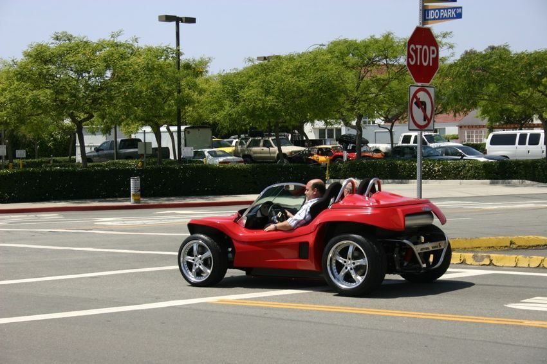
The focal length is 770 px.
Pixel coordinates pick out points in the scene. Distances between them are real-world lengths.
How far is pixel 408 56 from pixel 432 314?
17.4 ft

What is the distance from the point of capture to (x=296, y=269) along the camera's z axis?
371 inches

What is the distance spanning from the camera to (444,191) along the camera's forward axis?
103ft

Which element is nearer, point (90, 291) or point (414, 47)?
point (90, 291)

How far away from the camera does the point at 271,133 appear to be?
7038 cm

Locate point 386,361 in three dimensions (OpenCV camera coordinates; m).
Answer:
(0.91, 1.44, 6.17)

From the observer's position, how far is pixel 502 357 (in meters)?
6.20

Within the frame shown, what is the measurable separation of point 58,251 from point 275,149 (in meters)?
35.8

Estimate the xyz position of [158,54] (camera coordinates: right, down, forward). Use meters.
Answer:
(-5.15, -5.73, 34.47)

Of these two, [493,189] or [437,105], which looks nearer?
[493,189]

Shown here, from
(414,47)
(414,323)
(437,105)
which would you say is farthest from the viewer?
(437,105)

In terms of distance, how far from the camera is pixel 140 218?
70.4ft

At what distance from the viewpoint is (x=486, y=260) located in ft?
37.6

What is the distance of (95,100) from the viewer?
2800 cm

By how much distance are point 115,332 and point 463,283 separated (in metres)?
4.67

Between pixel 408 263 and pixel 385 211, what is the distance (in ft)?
2.85

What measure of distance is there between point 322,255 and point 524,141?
3429cm

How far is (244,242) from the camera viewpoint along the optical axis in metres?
9.79

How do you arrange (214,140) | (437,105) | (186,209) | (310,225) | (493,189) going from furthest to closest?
(214,140), (437,105), (493,189), (186,209), (310,225)

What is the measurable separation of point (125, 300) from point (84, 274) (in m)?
2.43

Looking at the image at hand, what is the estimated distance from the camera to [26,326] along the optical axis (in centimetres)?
783

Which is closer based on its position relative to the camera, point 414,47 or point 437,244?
point 437,244

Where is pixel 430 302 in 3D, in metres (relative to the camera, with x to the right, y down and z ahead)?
(1.75, 1.35, 8.60)
